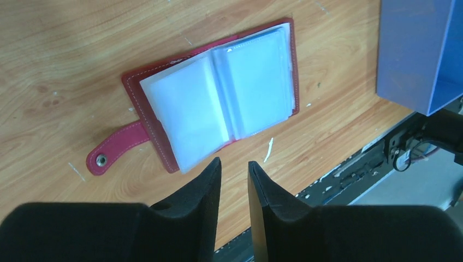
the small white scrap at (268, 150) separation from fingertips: 14 cm.
